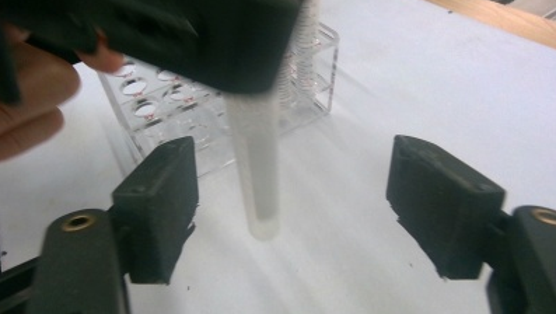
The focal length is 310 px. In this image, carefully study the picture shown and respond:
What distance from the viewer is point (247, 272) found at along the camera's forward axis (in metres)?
0.183

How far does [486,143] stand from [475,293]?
0.121m

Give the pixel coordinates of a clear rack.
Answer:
(185, 97)

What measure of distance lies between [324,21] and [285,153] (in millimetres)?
209

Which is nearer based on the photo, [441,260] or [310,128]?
[441,260]

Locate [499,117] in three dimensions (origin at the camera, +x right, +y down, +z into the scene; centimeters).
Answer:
(18.3, -3.3, 25.4)

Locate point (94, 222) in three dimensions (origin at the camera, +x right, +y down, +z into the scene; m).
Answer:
(-0.041, 0.015, 0.067)

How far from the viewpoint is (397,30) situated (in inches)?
13.66

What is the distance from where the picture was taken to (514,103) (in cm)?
26.3

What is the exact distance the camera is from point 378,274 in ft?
0.588

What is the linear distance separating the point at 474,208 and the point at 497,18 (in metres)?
0.433

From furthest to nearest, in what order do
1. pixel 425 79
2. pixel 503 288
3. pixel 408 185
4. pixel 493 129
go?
pixel 425 79
pixel 493 129
pixel 408 185
pixel 503 288

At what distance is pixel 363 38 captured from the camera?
0.340 metres

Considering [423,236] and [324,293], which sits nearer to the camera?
[423,236]

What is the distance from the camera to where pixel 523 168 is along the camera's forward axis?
22.0cm

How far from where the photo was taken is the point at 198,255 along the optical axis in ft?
0.627

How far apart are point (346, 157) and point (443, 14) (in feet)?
0.838

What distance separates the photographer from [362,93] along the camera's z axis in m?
0.282
